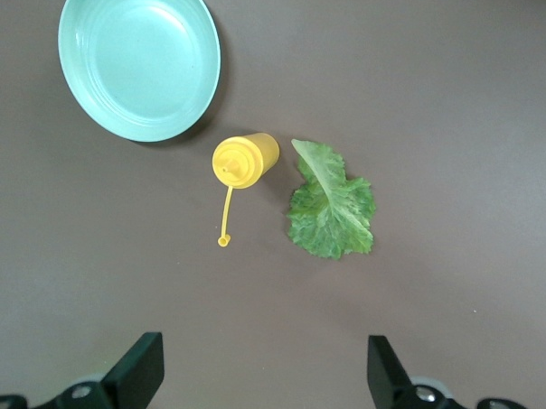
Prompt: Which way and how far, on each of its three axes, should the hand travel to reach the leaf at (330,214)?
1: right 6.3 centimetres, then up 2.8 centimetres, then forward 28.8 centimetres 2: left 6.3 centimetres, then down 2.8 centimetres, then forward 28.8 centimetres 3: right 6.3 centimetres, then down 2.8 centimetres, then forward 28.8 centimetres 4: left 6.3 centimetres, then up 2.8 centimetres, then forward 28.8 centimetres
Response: 1

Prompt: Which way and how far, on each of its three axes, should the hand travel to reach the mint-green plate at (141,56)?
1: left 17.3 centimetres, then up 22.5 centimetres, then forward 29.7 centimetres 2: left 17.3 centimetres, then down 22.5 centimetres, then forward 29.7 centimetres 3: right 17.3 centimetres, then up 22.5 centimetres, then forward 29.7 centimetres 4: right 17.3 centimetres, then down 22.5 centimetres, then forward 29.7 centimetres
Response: 1

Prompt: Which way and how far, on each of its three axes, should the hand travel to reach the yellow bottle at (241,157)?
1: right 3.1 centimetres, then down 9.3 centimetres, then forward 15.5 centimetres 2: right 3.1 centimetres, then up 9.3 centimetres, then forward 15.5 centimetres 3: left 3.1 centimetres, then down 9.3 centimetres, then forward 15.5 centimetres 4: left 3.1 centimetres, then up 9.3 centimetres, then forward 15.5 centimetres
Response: 4

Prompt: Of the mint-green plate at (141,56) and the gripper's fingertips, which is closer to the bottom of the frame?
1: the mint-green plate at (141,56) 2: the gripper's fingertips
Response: 2

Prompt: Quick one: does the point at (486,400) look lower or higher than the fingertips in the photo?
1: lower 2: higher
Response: 1

